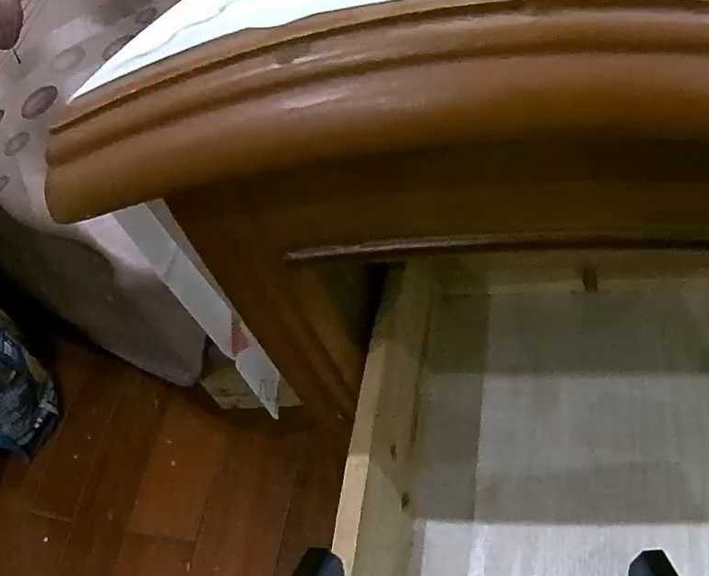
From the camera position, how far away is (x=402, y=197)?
0.165 meters

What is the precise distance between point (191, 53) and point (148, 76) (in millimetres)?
13

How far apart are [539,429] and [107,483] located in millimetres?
642

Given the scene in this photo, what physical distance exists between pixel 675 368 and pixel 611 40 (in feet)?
0.758

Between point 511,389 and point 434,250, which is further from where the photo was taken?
point 511,389

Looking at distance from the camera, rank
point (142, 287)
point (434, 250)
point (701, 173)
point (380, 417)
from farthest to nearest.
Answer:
point (142, 287) → point (380, 417) → point (434, 250) → point (701, 173)

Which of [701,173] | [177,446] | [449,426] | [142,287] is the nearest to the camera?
[701,173]

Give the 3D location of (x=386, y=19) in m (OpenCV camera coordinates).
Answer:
(0.004, -0.055, 0.107)

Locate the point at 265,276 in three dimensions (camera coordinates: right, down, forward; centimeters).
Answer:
(-3.3, -0.5, 20.9)

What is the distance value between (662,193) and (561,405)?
0.163m

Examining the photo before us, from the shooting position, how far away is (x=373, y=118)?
11.2cm

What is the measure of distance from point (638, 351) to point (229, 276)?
0.215 meters

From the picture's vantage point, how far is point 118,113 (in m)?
0.134

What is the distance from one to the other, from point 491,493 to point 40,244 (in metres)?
0.616

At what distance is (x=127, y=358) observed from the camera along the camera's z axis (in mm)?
767

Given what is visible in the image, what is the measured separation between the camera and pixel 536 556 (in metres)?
0.226

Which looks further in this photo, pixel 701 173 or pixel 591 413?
pixel 591 413

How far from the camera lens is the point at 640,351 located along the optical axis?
27.9 centimetres

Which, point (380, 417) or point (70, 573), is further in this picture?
point (70, 573)

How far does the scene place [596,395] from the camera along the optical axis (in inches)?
10.63

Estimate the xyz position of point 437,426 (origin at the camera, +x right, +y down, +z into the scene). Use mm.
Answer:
(43, 72, 287)

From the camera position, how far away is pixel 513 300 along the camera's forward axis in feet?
1.072

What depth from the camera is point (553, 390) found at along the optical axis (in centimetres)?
28.0
